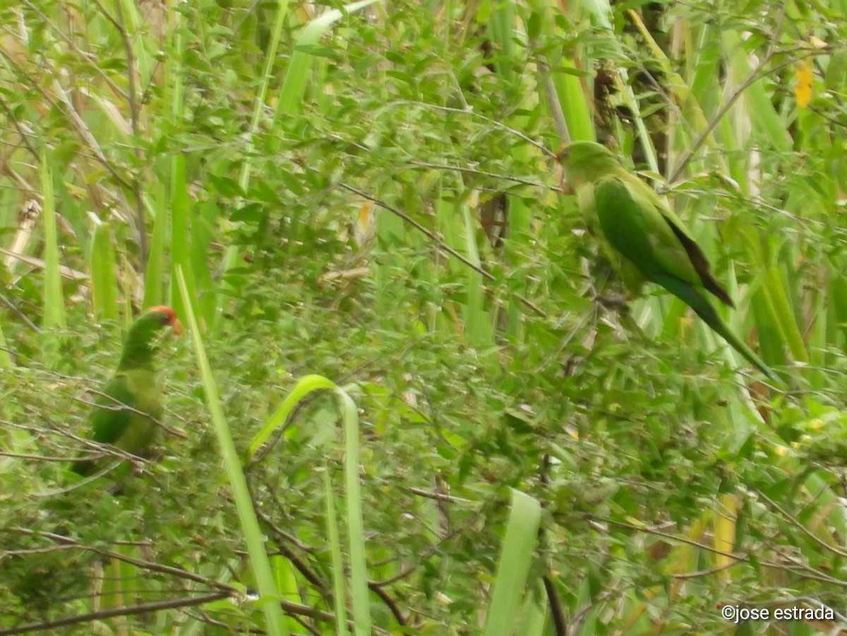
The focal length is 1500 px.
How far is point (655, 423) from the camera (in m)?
1.325
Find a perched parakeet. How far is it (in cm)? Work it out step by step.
Location: (644, 237)
Opposite edges: (565, 147), (771, 377)
Apparent size = √((771 − 565)² + (377 − 147)²) = 309 px
True size ≈ 31.0 cm
Depth = focal length × true size ÷ apparent size = 1500 × 31.0 ÷ 309 = 150.5 cm
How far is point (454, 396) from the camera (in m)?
1.373
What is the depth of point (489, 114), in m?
1.466
